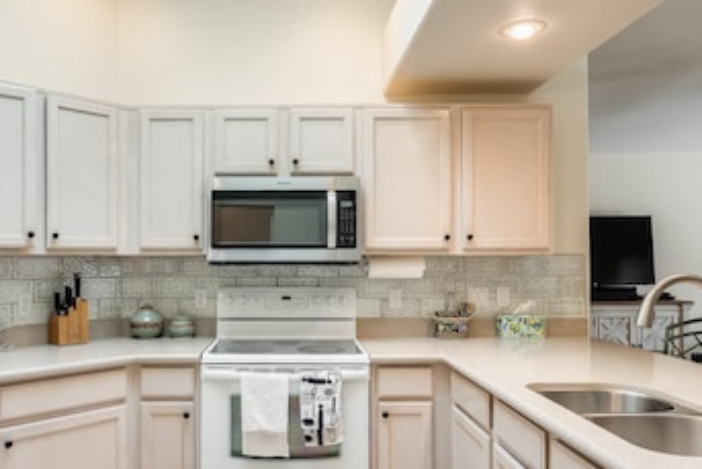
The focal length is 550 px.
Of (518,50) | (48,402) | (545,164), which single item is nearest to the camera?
(48,402)

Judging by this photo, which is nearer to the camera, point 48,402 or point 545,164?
point 48,402

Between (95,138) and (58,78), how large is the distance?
0.41 m

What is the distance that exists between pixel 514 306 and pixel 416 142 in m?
1.09

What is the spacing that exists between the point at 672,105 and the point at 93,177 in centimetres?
498

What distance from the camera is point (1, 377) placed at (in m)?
1.93

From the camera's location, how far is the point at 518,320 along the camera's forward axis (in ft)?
9.78

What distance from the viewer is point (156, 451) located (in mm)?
2392

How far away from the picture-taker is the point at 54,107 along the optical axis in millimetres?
2435

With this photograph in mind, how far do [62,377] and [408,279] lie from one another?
1.84 metres

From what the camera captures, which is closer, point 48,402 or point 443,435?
point 48,402

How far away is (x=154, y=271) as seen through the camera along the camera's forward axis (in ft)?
9.71

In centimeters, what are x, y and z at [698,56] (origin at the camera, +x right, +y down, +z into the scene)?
(234, -120, 412)

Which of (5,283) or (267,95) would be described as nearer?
(5,283)

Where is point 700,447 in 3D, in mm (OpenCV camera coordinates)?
(960, 598, 1616)

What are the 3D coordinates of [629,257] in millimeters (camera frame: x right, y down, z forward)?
(3182, 287, 6775)

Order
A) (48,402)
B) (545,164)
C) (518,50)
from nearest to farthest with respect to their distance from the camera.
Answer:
(48,402), (518,50), (545,164)

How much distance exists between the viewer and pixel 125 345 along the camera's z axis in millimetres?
2612

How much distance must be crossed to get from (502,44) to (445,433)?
172cm

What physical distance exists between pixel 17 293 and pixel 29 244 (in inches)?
16.1

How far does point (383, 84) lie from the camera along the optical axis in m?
3.08

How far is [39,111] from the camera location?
2.40m

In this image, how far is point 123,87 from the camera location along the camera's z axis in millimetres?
2975
